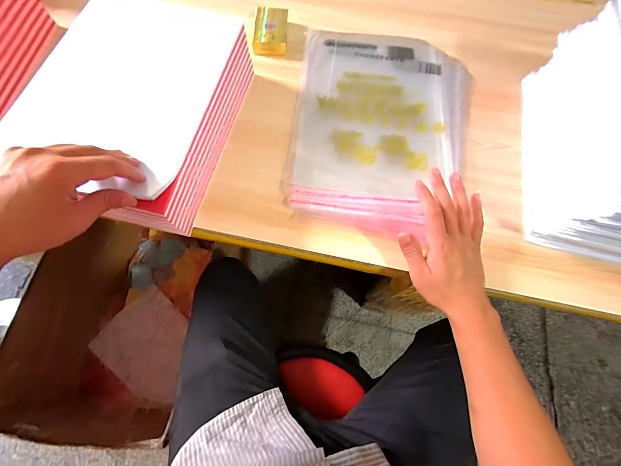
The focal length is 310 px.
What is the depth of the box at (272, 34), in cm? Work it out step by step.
Edge pixels: (270, 7), (270, 56)
Physical size ≈ 8.5 cm
Apparent size = 56 - 7 = 49 px
Distance = focal length * physical size / apparent size = 310 * 8.5 / 49 = 53.8 cm
